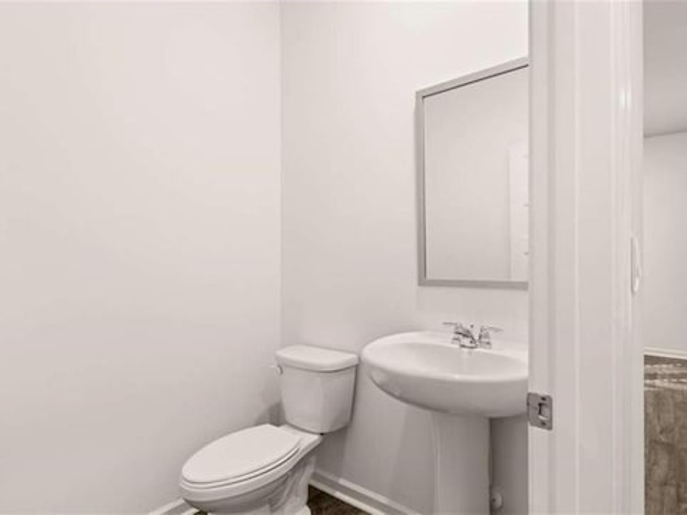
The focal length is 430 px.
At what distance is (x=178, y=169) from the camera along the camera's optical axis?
1.96 m

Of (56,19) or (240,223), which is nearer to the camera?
(56,19)

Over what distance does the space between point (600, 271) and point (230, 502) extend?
1430mm

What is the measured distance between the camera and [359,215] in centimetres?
196

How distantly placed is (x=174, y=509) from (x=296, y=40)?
7.48 feet

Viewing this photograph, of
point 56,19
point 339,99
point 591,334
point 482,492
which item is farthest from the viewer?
point 339,99

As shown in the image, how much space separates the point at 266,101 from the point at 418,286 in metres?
1.28

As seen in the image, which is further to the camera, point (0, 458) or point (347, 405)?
point (347, 405)

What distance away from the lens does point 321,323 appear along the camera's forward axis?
7.00 ft

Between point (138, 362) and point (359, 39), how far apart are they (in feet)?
5.56

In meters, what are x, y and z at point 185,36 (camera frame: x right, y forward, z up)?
(-0.69, 1.98, 0.98)

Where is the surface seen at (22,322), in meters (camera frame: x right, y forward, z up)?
(-1.08, 1.59, -0.22)

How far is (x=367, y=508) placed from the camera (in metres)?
1.90

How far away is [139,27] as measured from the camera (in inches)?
72.7

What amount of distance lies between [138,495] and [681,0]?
11.7 ft

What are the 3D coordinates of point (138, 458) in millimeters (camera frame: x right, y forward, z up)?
(-826, 1852, -821)

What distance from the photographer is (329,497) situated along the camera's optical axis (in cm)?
205

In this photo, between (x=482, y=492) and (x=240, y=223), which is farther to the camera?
(x=240, y=223)

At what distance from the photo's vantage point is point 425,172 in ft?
5.61

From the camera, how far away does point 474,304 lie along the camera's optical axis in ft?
5.22

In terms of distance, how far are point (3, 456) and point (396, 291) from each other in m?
1.47

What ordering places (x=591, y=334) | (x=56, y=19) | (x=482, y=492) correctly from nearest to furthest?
(x=591, y=334) → (x=482, y=492) → (x=56, y=19)

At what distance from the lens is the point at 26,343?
1594 mm
